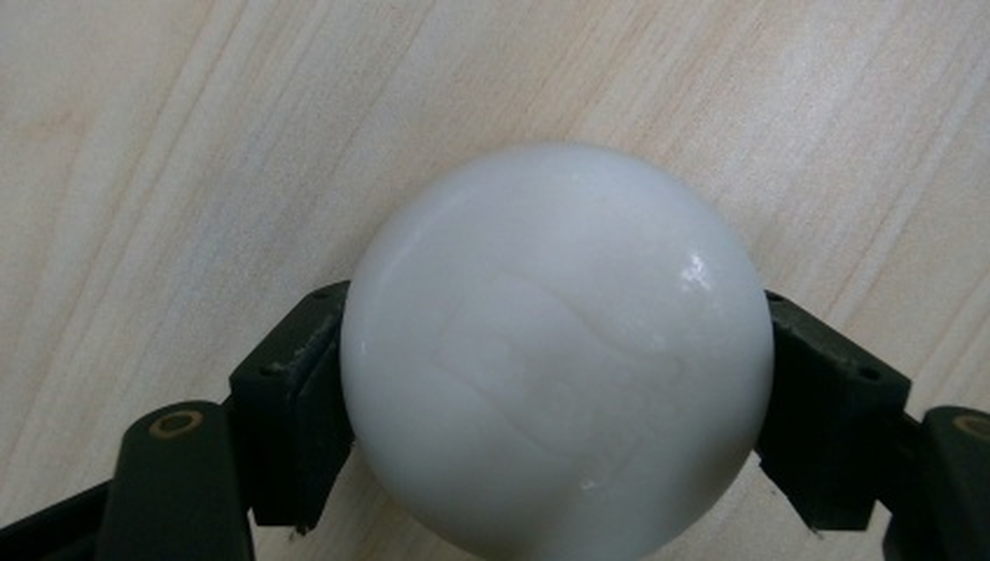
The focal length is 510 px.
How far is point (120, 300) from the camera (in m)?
0.10
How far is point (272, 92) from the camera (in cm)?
10.2
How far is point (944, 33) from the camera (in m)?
0.10
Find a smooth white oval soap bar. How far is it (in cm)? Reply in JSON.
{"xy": [559, 347], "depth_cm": 6.8}
